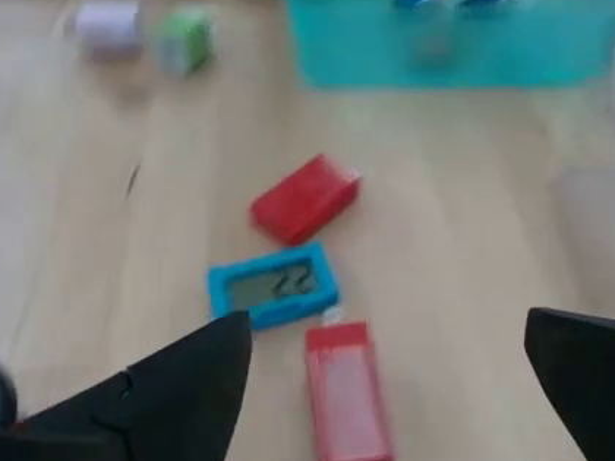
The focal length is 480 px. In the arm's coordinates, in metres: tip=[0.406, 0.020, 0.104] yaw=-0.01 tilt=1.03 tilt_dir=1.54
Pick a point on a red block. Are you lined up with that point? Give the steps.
Red block: at (349, 419)
Where the gripper would land if lowered straight down: (369, 442)
Error right in the image ≈ -0.008 m
Error up in the image ≈ 0.008 m
Image right, in the arm's axes = (cos(yaw), sin(yaw)) = (cos(-0.01), sin(-0.01)) = (1.000, -0.010)
Image up, in the arm's axes = (-sin(yaw), cos(yaw)) = (0.010, 1.000)
Move = error right * image right + error up * image up = -0.008 * (1.000, -0.010) + 0.008 * (0.010, 1.000) = (-0.008, 0.008) m
Target = tip + move = (0.406, 0.020) + (-0.008, 0.008) = (0.398, 0.028) m
Distance to move = sqrt((-0.008)^2 + 0.008^2) = 0.011 m
Lined up (within 0.02 m)? 0.011 < 0.02, so yes
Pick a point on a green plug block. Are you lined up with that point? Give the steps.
Green plug block: at (183, 50)
Where the gripper would land if lowered straight down: (369, 442)
Error right in the image ≈ -0.134 m
Error up in the image ≈ 0.289 m
Image right, in the arm's axes = (cos(yaw), sin(yaw)) = (cos(-0.01), sin(-0.01)) = (1.000, -0.010)
Image up, in the arm's axes = (-sin(yaw), cos(yaw)) = (0.010, 1.000)
Move = error right * image right + error up * image up = -0.134 * (1.000, -0.010) + 0.289 * (0.010, 1.000) = (-0.131, 0.290) m
Target = tip + move = (0.406, 0.020) + (-0.131, 0.290) = (0.275, 0.310) m
Distance to move = sqrt((-0.131)^2 + 0.290^2) = 0.318 m
Lined up (within 0.02 m)? 0.318 >= 0.02, so no
